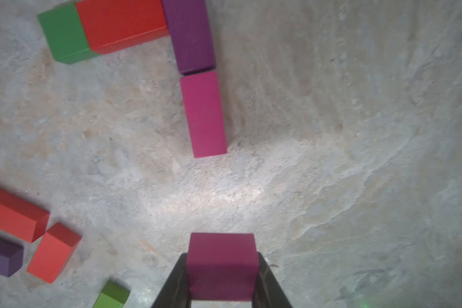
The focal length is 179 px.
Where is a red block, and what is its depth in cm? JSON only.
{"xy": [122, 18], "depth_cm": 12.9}
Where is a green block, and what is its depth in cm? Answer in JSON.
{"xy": [63, 33], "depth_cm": 13.2}
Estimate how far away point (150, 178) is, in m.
0.18
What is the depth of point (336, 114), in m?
0.15
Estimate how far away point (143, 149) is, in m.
0.17
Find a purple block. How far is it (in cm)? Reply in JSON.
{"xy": [191, 30], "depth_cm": 12.8}
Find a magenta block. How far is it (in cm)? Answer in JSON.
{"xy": [205, 112], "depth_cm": 14.3}
